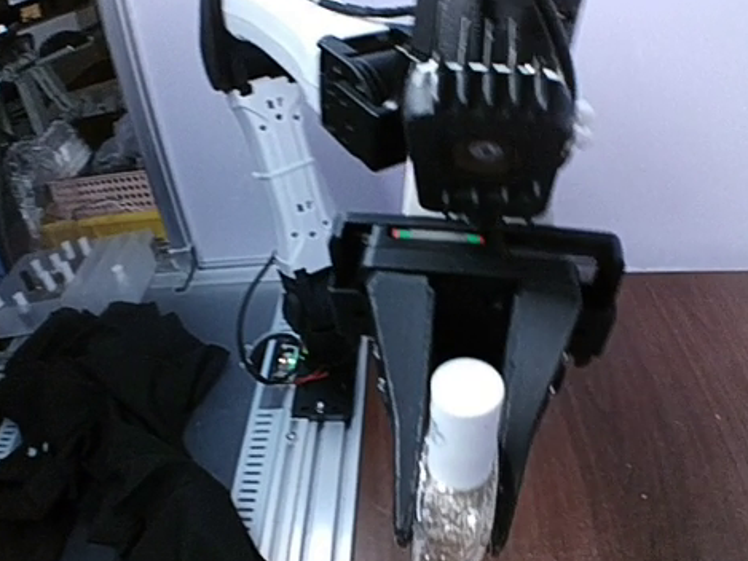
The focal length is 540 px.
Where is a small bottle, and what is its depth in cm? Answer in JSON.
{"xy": [458, 490], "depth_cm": 12.9}
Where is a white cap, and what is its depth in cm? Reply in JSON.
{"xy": [468, 386], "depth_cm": 11.5}
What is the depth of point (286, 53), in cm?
33.5
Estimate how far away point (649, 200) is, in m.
0.723
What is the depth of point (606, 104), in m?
0.634
